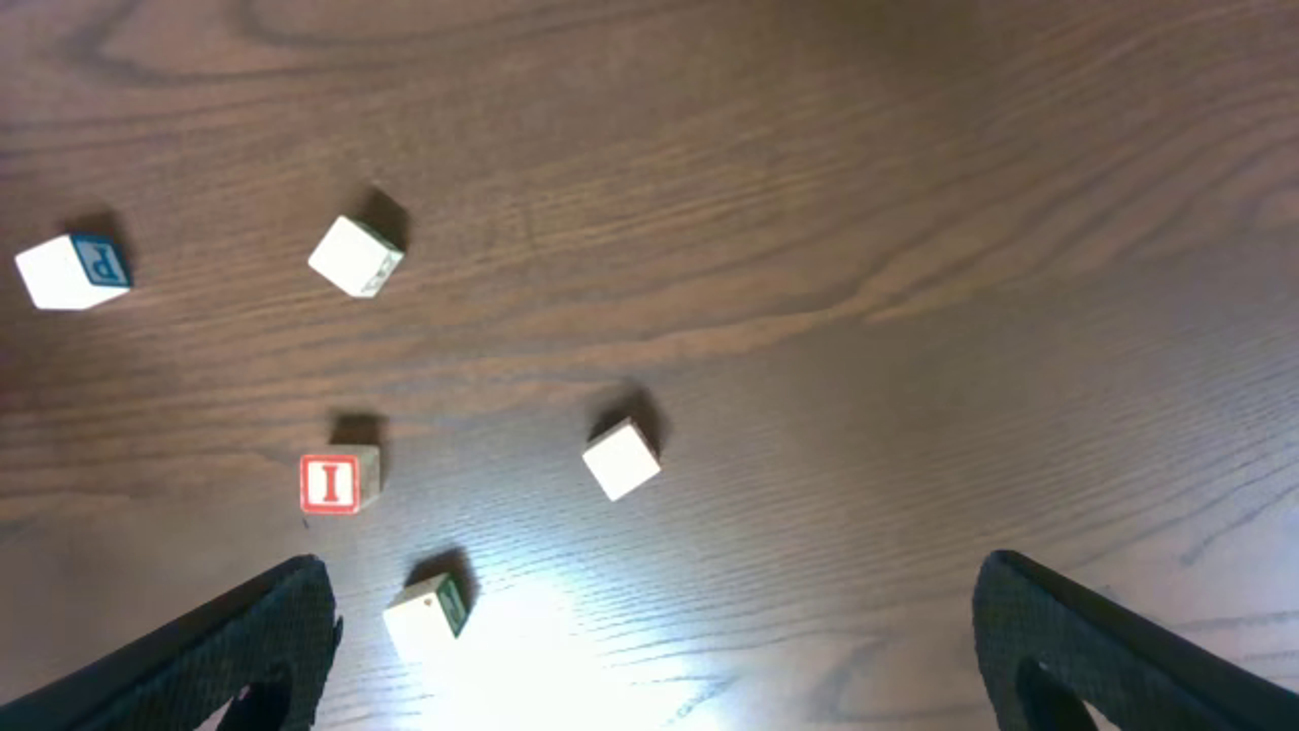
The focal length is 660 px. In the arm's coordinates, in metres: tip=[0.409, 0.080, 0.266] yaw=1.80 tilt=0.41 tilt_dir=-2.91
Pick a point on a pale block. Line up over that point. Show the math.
Pale block: at (620, 457)
Spot straight below the gripper: (646, 415)
Error right in the picture ≈ -0.014 m
Error up in the picture ≈ -0.019 m
Picture right, in the arm's axes = (cos(yaw), sin(yaw)) = (cos(1.80), sin(1.80)) = (-0.227, 0.974)
Picture up, in the arm's axes = (-sin(yaw), cos(yaw)) = (-0.974, -0.227)
Move = error right · picture right + error up · picture up = -0.014 · (-0.227, 0.974) + (-0.019) · (-0.974, -0.227) = (0.022, -0.009) m
Goal = tip + move = (0.409, 0.080) + (0.022, -0.009) = (0.431, 0.071) m
Distance to move = √(0.022² + (-0.009)²) = 0.024 m
Lined up before the move (within 0.02 m)? 0.024 ≥ 0.02, so no
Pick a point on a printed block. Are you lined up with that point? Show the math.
Printed block: at (339, 478)
Spot straight below the gripper: (646, 415)
Error right in the picture ≈ -0.159 m
Error up in the picture ≈ -0.031 m
Picture right, in the arm's axes = (cos(yaw), sin(yaw)) = (cos(1.80), sin(1.80)) = (-0.227, 0.974)
Picture up, in the arm's axes = (-sin(yaw), cos(yaw)) = (-0.974, -0.227)
Move = error right · picture right + error up · picture up = -0.159 · (-0.227, 0.974) + (-0.031) · (-0.974, -0.227) = (0.066, -0.148) m
Goal = tip + move = (0.409, 0.080) + (0.066, -0.148) = (0.475, -0.068) m
Distance to move = √(0.066² + (-0.148)²) = 0.162 m
Lined up (within 0.02 m)? 0.162 ≥ 0.02, so no
